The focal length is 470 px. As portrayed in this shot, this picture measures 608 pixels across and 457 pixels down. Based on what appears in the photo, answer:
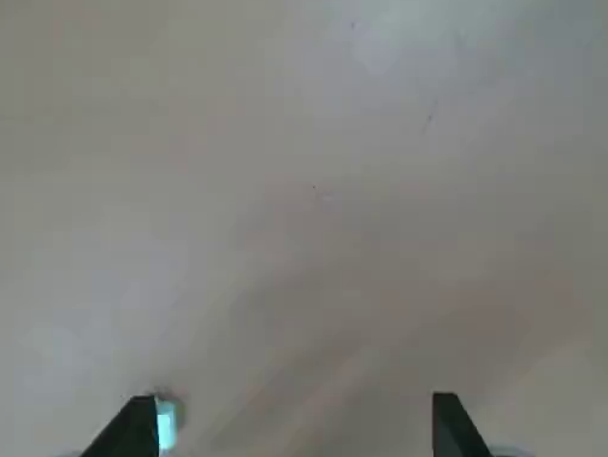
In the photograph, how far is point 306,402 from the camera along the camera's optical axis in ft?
1.699

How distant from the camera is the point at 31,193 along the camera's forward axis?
1.618ft

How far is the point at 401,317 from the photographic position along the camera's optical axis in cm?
48.8

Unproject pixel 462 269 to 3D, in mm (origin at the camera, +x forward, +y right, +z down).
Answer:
(471, 164, 42)

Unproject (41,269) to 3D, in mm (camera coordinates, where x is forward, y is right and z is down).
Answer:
(510, -281, 44)

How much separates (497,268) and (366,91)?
222 mm

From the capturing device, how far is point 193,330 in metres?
0.511

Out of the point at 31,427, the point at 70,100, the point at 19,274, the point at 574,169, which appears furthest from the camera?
the point at 31,427

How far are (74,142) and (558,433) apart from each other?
603 millimetres

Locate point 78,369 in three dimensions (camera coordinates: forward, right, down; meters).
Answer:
(0.532, -0.253, 0.159)

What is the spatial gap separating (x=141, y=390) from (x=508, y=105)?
0.492m

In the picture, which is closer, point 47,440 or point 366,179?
point 366,179

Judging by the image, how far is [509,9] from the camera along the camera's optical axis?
417mm

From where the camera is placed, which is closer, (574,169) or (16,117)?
(574,169)

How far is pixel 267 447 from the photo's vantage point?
1.751 ft

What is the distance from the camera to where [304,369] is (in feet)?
1.672

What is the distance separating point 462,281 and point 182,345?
30.9cm

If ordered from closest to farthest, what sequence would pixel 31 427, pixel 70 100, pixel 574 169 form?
1. pixel 574 169
2. pixel 70 100
3. pixel 31 427

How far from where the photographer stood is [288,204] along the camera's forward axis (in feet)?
1.552

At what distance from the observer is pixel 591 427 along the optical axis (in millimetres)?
496

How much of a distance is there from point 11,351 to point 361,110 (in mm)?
468

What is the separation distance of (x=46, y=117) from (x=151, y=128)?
0.107m

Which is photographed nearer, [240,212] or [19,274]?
[240,212]
